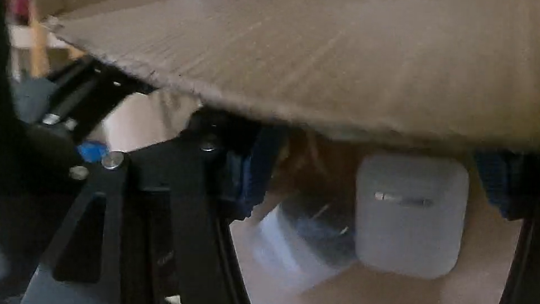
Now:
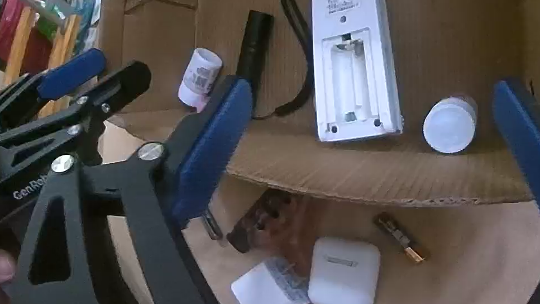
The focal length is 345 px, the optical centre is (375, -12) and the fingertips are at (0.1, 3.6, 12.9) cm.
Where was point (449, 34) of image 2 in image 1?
out of view
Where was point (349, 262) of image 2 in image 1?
[418, 200]
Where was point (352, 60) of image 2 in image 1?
out of view
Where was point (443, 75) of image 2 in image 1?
out of view
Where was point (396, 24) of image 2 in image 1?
out of view
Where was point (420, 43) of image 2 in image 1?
out of view
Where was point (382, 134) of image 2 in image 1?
out of view
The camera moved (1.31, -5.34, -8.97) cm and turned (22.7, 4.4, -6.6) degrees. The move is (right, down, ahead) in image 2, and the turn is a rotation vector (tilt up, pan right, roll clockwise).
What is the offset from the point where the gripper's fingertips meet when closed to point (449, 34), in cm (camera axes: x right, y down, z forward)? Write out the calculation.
Match in image 1: out of view, so can't triangulate
Depth ≈ 21.1 cm
Right of the camera = (x - centre x) · depth / focal length = (449 - 375) · 21.1 / 345 = 4.5 cm
Down from the camera = (y - centre y) · depth / focal length = (34 - (-12)) · 21.1 / 345 = 2.8 cm
From the fingertips = (right, down, depth) - fingertips = (4.5, 2.8, 21.1) - (0.1, 3.6, 12.9) = (4.4, -0.8, 8.2) cm
Would closing now pinch that exact spot? no
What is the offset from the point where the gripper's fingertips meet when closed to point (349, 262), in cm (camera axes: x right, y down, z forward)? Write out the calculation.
Match in image 1: (418, 200)
Lens distortion: too large to triangulate
Depth ≈ 15.5 cm
Right of the camera ≈ -1.5 cm
Down from the camera ≈ 16.1 cm
From the fingertips = (right, down, depth) - fingertips = (-1.5, 16.1, 15.5) - (0.1, 3.6, 12.9) = (-1.6, 12.5, 2.6) cm
Would closing now pinch that exact spot? no
